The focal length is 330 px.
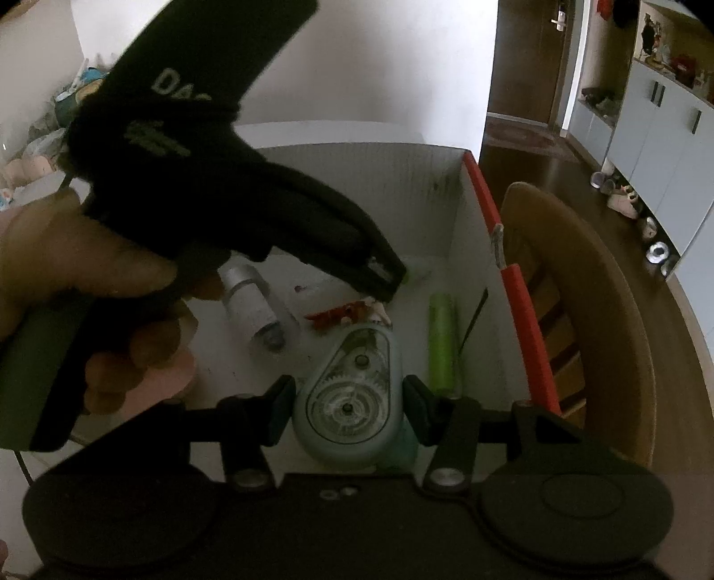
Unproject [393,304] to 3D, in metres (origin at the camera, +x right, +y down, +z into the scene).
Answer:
(0.034, -0.003, 0.254)

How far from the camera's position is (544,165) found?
1.745m

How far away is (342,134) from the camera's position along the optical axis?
0.447m

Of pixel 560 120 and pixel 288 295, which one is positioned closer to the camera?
pixel 288 295

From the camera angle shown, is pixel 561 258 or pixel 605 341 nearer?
pixel 605 341

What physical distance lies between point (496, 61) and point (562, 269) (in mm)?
2426

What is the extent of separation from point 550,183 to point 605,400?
6.302ft

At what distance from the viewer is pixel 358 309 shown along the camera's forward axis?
9.32 inches

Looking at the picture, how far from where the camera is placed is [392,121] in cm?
102.9

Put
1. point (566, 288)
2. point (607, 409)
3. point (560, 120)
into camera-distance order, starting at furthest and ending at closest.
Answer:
1. point (560, 120)
2. point (566, 288)
3. point (607, 409)

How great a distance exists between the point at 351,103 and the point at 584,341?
1.060 meters

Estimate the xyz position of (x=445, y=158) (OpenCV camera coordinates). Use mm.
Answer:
(67, -104, 209)

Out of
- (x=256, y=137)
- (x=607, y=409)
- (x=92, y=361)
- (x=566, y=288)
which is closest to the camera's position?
(x=92, y=361)

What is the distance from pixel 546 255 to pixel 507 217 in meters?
0.080

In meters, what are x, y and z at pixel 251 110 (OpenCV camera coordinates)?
(-0.355, -0.709, 1.014)

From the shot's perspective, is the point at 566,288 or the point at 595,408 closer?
the point at 595,408

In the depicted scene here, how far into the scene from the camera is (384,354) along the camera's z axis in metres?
0.134

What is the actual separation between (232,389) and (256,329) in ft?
0.169

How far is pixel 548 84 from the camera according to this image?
180.9cm

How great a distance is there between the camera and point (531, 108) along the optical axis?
2.006 meters

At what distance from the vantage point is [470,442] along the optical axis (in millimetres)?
69

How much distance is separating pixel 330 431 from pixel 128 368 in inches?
3.40

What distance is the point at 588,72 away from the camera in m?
1.489
